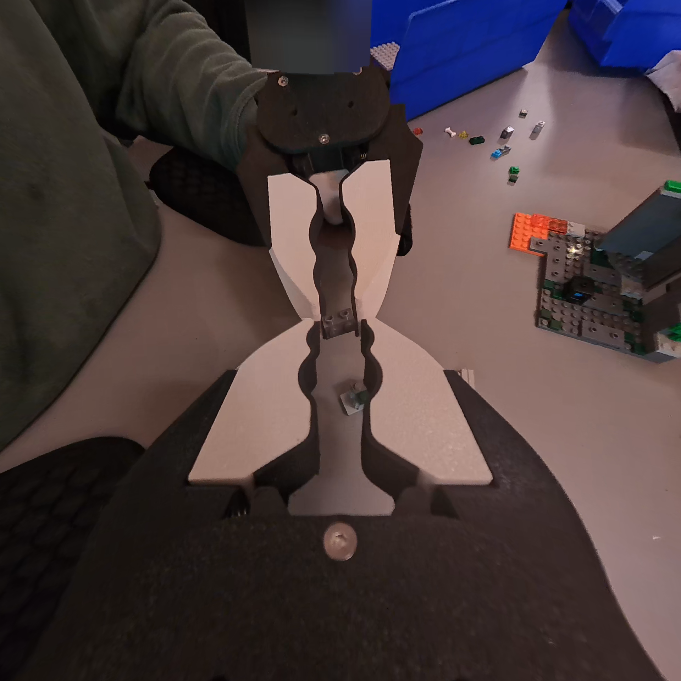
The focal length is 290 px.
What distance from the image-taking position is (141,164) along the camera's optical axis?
33.5 centimetres

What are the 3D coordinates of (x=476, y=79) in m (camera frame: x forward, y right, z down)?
(0.373, 0.178, -0.340)

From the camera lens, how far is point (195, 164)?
12.01 inches

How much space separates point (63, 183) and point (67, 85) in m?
0.074

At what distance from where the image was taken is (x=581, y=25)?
0.423 metres

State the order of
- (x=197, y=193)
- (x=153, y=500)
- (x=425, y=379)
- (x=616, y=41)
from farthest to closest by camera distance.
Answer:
1. (x=616, y=41)
2. (x=197, y=193)
3. (x=425, y=379)
4. (x=153, y=500)

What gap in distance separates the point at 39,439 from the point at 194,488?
243 mm

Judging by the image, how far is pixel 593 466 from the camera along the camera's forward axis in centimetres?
20.0

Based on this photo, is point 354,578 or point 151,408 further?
point 151,408

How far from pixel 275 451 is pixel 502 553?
4.8cm

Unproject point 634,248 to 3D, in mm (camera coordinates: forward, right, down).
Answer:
(255, 262, -82)

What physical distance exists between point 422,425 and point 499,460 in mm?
19

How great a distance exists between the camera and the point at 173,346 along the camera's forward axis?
0.784ft

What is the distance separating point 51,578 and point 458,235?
391 millimetres

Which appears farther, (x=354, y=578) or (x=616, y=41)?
(x=616, y=41)

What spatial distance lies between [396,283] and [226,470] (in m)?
0.230

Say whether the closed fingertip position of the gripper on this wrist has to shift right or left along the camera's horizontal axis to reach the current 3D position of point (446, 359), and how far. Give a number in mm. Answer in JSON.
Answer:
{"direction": "right", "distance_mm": 86}

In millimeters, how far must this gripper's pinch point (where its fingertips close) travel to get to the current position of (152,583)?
114

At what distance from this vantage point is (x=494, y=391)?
8.77 inches

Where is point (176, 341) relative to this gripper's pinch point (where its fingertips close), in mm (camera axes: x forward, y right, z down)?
(97, -139, 9)

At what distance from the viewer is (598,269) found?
0.854ft

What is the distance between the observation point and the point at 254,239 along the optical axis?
277 millimetres

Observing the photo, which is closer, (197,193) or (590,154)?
(197,193)

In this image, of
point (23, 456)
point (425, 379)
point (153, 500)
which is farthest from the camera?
point (23, 456)

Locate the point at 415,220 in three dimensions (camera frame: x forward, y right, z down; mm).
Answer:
(297, 78, -125)

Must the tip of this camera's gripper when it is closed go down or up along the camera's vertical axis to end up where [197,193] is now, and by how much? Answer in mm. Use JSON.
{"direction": "up", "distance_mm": 139}

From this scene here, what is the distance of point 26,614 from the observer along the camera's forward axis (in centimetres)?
15.4
